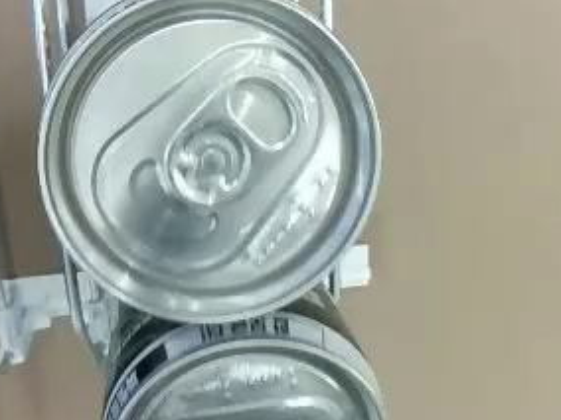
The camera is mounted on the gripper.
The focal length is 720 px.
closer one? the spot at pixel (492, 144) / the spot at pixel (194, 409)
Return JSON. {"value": "spot at pixel (194, 409)"}
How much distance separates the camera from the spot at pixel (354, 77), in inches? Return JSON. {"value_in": 4.4}
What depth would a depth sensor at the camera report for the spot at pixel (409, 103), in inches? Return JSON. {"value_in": 10.5}
